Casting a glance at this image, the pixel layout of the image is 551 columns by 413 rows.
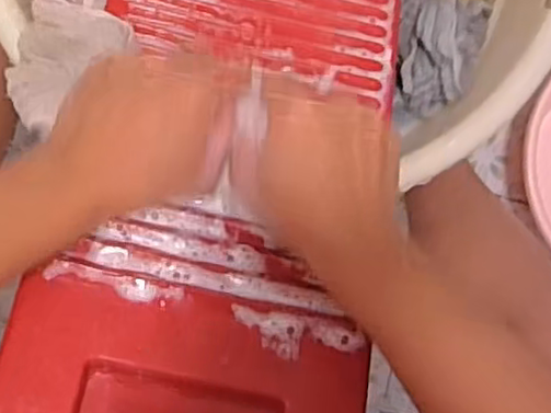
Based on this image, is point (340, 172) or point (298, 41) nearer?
point (340, 172)

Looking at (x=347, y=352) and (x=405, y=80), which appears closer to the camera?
(x=347, y=352)

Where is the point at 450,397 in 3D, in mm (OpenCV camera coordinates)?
(86, 94, 359)

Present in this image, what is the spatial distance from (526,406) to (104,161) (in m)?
0.24

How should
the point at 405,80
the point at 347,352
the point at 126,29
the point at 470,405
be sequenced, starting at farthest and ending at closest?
the point at 405,80 → the point at 126,29 → the point at 347,352 → the point at 470,405

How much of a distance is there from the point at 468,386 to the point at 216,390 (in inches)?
5.06

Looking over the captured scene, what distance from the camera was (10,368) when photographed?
356 millimetres

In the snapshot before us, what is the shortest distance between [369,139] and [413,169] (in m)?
0.12

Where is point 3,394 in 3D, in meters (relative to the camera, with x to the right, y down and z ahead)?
(-0.137, 0.095, 0.349)

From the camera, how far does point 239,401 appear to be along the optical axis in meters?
0.38

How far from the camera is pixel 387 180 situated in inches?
15.51

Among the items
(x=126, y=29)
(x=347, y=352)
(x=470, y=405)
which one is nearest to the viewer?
(x=470, y=405)

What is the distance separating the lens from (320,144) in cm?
37.9

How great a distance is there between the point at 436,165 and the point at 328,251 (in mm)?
158

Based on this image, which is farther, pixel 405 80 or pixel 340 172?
pixel 405 80

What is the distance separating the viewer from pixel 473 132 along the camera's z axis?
19.58 inches

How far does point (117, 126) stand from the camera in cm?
36.6

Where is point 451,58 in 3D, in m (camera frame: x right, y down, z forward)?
(0.121, -0.102, 0.530)

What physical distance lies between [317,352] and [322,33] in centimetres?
22.4

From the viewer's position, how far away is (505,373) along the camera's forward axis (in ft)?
1.17

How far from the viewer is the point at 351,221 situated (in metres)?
0.37

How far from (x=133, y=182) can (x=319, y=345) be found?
13.5cm

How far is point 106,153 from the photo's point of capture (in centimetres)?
36.4
